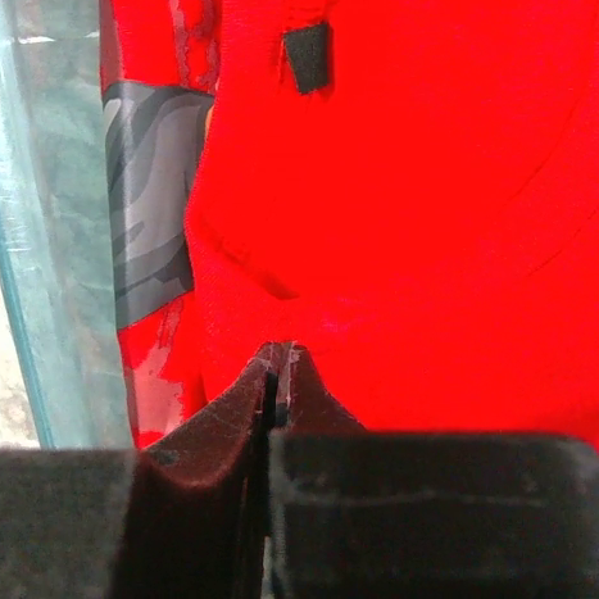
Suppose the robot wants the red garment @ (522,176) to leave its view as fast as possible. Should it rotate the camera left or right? Left
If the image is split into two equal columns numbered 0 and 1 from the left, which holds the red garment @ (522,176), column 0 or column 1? Column 1
